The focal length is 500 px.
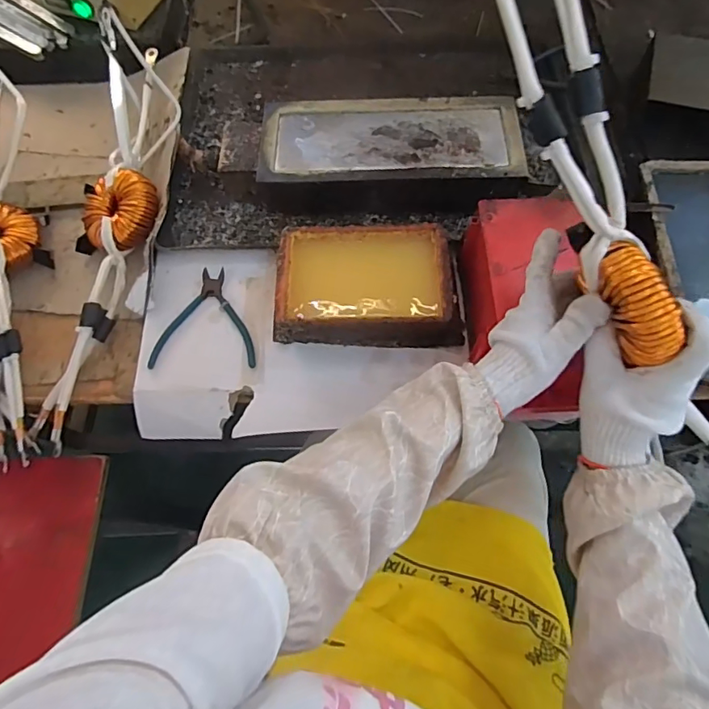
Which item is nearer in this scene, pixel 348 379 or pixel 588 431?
pixel 588 431

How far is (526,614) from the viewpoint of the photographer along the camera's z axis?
53.3 cm

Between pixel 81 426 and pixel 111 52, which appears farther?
pixel 81 426

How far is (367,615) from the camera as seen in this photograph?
0.519 m

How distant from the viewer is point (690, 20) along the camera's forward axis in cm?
81.1

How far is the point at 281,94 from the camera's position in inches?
30.59

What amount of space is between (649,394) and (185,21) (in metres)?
0.971

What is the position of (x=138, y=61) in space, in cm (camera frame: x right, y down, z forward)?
(-31.6, -43.2, 69.3)

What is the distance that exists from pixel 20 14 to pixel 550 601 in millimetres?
1143

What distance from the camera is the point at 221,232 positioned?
688 millimetres

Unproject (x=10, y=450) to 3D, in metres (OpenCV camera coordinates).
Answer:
(-0.402, 0.105, 0.622)

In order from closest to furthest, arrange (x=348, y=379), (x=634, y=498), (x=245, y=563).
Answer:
(x=245, y=563), (x=634, y=498), (x=348, y=379)

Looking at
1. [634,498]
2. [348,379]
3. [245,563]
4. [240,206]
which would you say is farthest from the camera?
[240,206]

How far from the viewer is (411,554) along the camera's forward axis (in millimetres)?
587

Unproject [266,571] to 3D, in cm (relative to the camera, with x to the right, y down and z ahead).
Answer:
(-5.2, 12.5, 32.2)

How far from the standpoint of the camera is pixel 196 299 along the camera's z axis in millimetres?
649

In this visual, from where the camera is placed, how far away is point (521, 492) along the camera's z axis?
625mm

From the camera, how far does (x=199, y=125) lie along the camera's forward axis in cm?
75.2

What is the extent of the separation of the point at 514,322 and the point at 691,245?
1.156ft

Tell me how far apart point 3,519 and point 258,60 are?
75.8cm

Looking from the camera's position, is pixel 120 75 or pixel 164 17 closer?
pixel 120 75

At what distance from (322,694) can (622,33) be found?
104.0 centimetres

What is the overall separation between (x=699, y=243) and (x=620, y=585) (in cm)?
46.6
